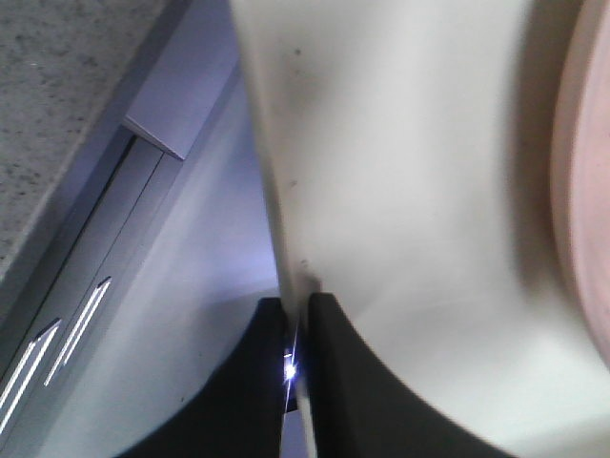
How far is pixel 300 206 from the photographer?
12.4 centimetres

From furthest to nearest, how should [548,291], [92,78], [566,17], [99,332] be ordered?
[99,332] > [92,78] > [548,291] > [566,17]

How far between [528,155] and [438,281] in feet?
0.140

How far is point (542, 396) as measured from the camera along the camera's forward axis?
0.488 feet

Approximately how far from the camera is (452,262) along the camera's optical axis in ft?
0.438

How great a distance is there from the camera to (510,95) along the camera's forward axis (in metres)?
0.125

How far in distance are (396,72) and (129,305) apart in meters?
1.025

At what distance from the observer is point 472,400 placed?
0.145 metres

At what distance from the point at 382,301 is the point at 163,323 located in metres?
0.987

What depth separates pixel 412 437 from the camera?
0.204 ft

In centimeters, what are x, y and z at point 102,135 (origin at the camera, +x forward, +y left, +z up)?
(21.5, 8.7, 3.4)

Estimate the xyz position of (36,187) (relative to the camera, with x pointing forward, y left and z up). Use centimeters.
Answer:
(18.4, 9.9, 0.9)

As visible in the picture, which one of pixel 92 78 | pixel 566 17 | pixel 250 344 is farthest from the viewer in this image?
pixel 92 78

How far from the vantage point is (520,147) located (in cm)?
12.9

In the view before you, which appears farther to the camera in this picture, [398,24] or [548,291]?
[548,291]

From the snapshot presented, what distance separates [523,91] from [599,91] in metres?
0.029

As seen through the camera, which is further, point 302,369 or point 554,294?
point 554,294

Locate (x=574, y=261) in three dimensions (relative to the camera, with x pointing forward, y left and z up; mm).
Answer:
(118, -70, -13)

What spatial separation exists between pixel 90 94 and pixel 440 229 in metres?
0.142

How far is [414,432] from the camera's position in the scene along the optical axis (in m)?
0.063

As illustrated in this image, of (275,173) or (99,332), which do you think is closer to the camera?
(275,173)

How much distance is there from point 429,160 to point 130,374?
1.079 m

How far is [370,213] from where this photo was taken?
127mm
